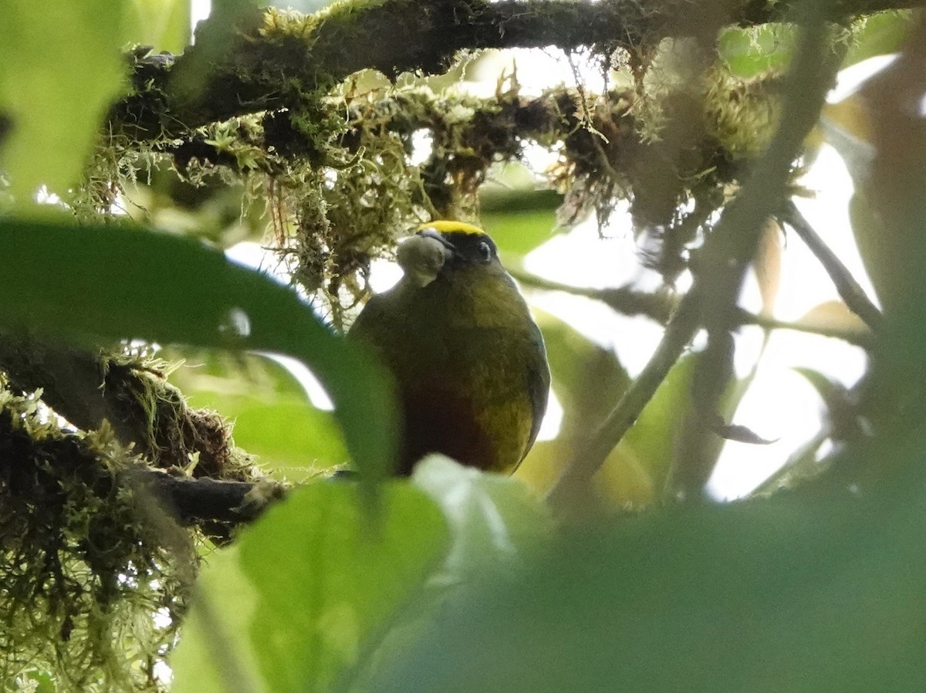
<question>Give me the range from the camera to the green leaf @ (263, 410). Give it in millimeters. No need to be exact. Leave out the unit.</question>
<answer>362</answer>
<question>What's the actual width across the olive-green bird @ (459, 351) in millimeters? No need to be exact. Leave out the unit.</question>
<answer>42</answer>
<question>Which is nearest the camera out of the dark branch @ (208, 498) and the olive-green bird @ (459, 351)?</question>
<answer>dark branch</answer>
